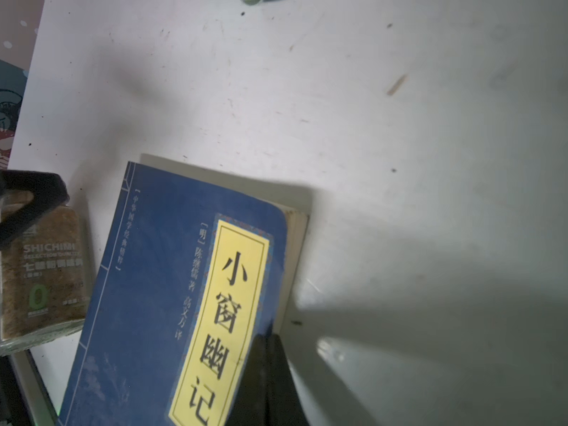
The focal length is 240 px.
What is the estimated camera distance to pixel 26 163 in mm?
262

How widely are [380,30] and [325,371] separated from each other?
0.407 ft

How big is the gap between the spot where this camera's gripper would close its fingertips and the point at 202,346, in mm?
33

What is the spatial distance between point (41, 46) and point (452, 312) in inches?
17.79

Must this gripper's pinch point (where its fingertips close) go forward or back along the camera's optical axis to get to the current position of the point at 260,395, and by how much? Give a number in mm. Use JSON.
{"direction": "back", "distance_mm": 29}

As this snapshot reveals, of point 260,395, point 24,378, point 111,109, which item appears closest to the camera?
point 260,395

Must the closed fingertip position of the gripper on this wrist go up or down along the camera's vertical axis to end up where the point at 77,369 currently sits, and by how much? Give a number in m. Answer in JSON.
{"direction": "down", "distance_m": 0.048}

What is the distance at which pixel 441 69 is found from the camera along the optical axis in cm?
8.3

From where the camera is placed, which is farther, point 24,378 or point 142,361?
point 24,378

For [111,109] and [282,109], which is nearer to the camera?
[282,109]

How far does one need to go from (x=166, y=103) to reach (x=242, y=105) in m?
0.063

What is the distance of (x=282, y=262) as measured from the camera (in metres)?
0.093

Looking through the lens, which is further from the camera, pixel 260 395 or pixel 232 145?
pixel 232 145

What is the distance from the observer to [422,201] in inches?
3.28

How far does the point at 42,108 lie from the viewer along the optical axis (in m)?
0.250

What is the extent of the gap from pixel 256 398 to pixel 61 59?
1.137 ft

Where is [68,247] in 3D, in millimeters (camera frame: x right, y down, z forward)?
(-159, 24, 165)

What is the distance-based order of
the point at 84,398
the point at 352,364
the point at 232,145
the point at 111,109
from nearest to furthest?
the point at 352,364, the point at 232,145, the point at 84,398, the point at 111,109

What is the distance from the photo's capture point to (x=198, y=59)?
13.5 centimetres

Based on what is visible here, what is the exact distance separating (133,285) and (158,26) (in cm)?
16.1

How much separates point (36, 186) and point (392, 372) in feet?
0.632

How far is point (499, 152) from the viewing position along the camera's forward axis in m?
0.076

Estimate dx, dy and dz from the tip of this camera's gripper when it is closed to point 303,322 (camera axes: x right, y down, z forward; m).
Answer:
(0.016, -0.007, 0.006)

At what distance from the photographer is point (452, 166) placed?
8.0 centimetres

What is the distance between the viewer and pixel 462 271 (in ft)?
0.257

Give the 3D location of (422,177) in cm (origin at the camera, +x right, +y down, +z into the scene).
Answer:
(4.6, -1.1, 8.4)

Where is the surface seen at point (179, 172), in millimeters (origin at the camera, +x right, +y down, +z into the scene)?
(-63, -23, 137)
